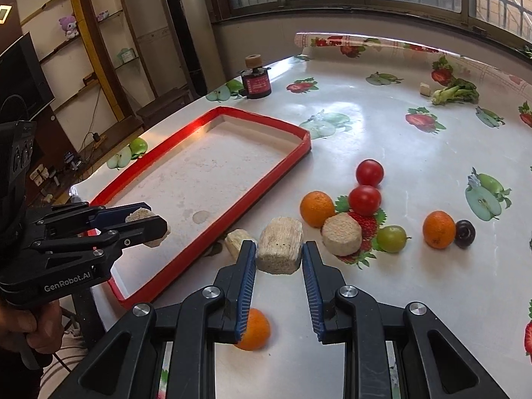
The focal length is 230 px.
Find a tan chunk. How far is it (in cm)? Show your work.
Location: (278, 250)
Endpoints: (277, 274), (282, 216)
Size in the image = sqrt((282 - 277)**2 + (274 - 216)**2) = 58 px
True size ~ 3.1 cm
Depth = focal length * true size / size in the image = 230 * 3.1 / 58 = 12.3 cm
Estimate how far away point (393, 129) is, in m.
0.33
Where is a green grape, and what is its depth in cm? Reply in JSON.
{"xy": [390, 237], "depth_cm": 18.9}
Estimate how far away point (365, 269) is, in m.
0.19
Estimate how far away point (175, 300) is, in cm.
19.5
